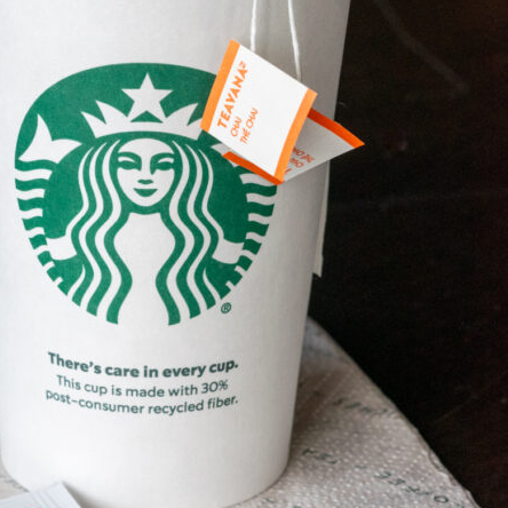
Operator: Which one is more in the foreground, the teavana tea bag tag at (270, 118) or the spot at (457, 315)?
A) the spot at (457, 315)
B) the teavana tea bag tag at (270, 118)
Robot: B) the teavana tea bag tag at (270, 118)
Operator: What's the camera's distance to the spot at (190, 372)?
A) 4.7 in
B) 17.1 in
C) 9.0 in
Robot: B) 17.1 in
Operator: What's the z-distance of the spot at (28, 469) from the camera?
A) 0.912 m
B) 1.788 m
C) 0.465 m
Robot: C) 0.465 m
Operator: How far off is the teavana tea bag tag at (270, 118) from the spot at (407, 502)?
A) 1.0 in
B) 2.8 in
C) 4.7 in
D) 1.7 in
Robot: C) 4.7 in
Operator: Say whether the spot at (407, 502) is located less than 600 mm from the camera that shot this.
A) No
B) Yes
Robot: B) Yes
